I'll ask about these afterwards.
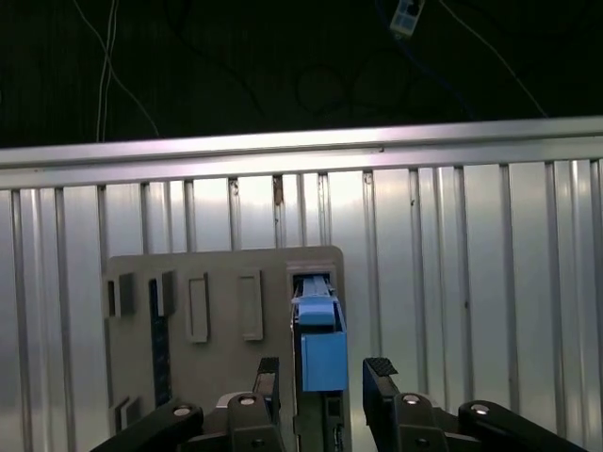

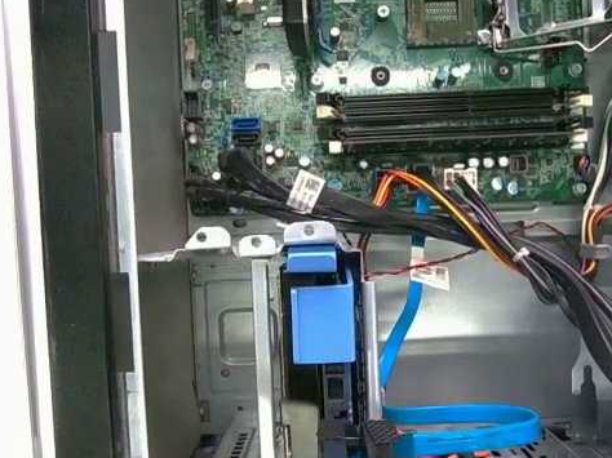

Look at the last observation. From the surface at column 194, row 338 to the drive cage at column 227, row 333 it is 2.2 cm.
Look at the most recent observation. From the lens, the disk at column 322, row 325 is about 17.2 cm away.
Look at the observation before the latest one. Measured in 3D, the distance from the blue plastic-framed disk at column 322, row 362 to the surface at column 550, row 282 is 26.5 cm.
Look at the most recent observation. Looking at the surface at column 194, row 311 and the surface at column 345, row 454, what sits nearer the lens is the surface at column 345, row 454.
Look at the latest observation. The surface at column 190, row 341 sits 31.9 cm from the camera.
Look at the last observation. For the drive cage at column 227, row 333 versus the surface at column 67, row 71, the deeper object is the drive cage at column 227, row 333.
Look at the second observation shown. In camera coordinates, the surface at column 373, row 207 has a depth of 24.4 cm.
